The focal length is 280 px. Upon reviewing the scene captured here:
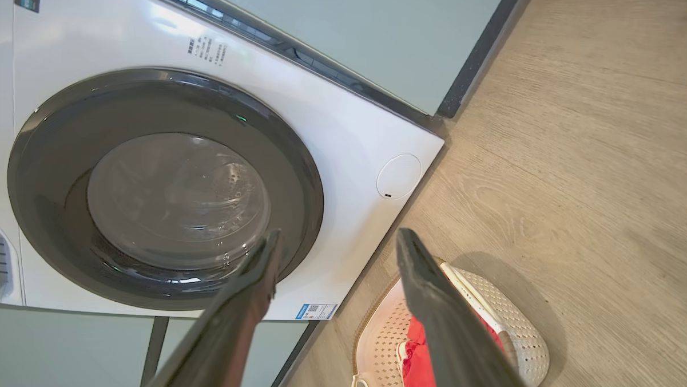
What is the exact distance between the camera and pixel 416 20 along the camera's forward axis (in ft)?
1.64

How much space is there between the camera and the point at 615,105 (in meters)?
0.41

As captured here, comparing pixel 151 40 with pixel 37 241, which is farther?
pixel 37 241

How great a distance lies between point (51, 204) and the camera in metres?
0.43

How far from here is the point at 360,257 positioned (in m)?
0.74

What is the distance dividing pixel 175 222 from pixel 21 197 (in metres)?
0.23

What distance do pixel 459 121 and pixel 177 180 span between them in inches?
24.18

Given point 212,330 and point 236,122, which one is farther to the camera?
point 236,122

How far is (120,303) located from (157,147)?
0.34 m

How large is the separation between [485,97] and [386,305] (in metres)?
0.49

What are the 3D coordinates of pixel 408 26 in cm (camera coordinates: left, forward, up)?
(-11.6, 50.1, 30.0)

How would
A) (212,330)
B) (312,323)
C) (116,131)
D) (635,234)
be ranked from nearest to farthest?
(212,330) < (635,234) < (116,131) < (312,323)

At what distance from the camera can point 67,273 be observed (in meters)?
0.48

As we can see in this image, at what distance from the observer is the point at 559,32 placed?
51.2cm

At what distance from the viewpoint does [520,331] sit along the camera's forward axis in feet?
1.20

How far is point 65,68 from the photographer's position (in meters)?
0.36

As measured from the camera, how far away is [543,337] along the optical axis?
1.383 ft

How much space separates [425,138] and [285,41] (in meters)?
0.35

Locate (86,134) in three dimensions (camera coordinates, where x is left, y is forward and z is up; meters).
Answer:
(0.383, 0.396, 0.087)

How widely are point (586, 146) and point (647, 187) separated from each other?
0.10m

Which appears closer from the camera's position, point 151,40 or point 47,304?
point 151,40

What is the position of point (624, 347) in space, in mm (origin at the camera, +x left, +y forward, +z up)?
(-353, 343, -194)

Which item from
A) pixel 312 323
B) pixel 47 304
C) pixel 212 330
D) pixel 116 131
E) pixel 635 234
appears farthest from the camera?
pixel 312 323
